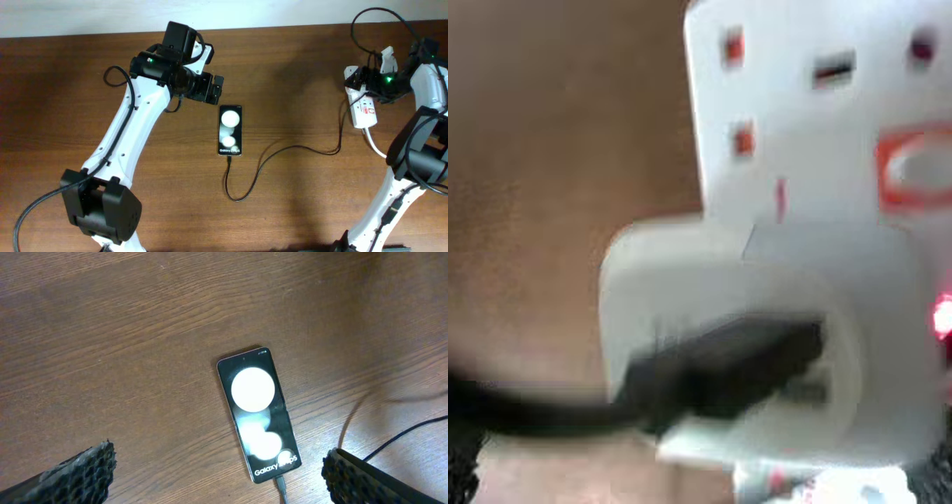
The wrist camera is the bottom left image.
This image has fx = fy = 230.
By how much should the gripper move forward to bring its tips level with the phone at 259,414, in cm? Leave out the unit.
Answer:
16.8
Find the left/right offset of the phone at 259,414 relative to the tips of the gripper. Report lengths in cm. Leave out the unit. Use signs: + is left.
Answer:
-4.5
